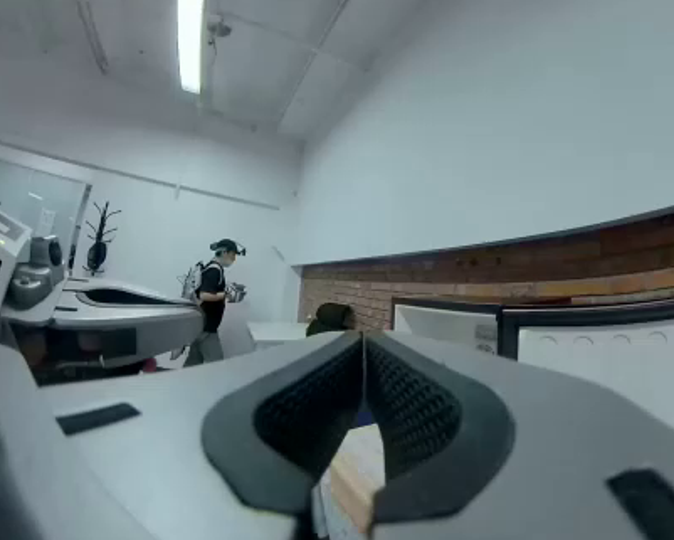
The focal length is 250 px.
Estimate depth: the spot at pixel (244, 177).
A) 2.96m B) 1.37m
A) 2.96m
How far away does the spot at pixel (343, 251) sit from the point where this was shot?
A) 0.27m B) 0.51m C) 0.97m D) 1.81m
D) 1.81m
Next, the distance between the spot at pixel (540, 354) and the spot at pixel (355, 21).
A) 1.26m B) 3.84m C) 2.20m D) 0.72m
C) 2.20m
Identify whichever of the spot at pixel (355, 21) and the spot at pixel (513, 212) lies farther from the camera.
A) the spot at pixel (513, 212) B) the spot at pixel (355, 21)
B) the spot at pixel (355, 21)
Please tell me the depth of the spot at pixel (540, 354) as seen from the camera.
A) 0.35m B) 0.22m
A) 0.35m
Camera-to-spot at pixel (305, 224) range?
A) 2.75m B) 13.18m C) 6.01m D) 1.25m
A) 2.75m
